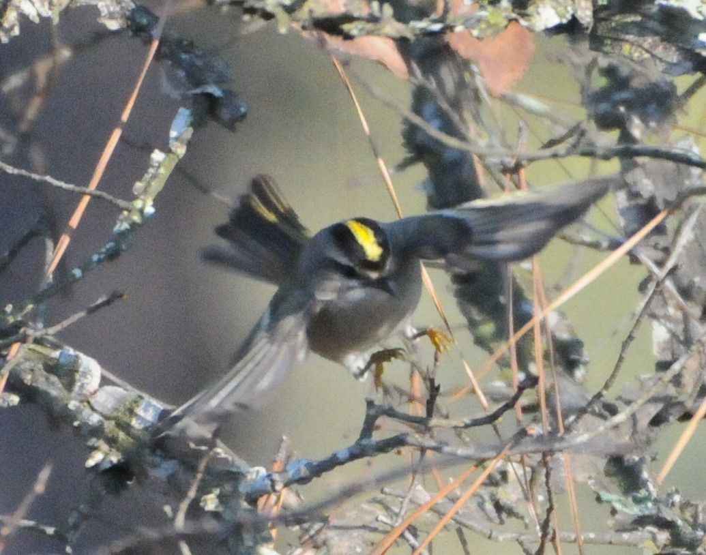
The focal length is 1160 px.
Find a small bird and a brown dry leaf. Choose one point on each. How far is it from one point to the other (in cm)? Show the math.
Small bird: pixel (354, 277), depth ≈ 36.5 cm
Brown dry leaf: pixel (367, 50), depth ≈ 35.2 cm
Gap in the image plane ≈ 7.0 cm
Depth gap = 36.5 − 35.2 = 1.3 cm
Straight-line distance = √(gap in the image plane² + depth gap²) = √(7.0² + 1.3²) = 7.1 cm
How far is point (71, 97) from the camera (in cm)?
39.4
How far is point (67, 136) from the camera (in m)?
0.397
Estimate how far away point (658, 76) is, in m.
0.339
